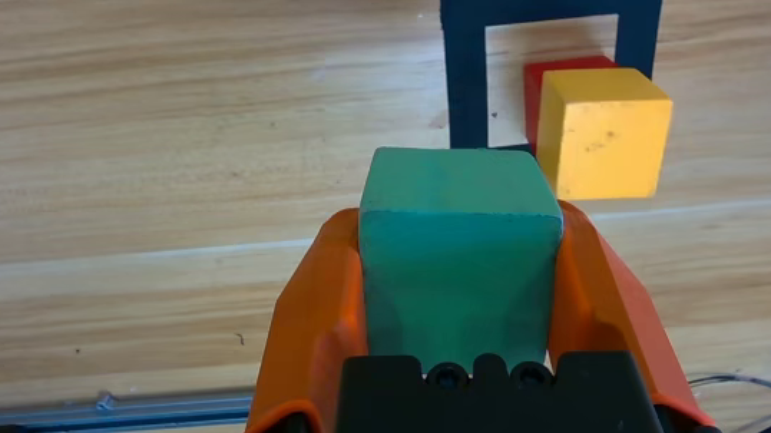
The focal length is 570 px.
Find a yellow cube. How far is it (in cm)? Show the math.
Location: (604, 121)
Endpoints: (538, 134), (667, 134)
Apparent span = 667 − 538 = 129 px
Real span ≈ 4.8 cm
Distance = focal length × real span ÷ apparent span = 570 × 4.8 ÷ 129 = 21.2 cm
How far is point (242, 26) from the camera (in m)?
0.259
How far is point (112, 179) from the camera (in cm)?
29.5
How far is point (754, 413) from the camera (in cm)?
40.5
